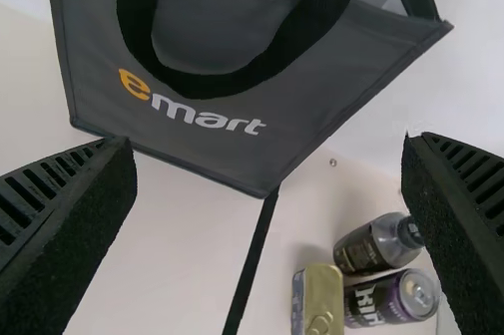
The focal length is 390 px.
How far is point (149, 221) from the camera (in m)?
0.51
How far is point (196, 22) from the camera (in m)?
0.28
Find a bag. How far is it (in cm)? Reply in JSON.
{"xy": [88, 11], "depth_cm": 31.9}
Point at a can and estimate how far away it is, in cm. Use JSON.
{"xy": [381, 302], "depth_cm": 46.1}
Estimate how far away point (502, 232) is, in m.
0.07
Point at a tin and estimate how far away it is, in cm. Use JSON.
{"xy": [321, 296], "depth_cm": 50.6}
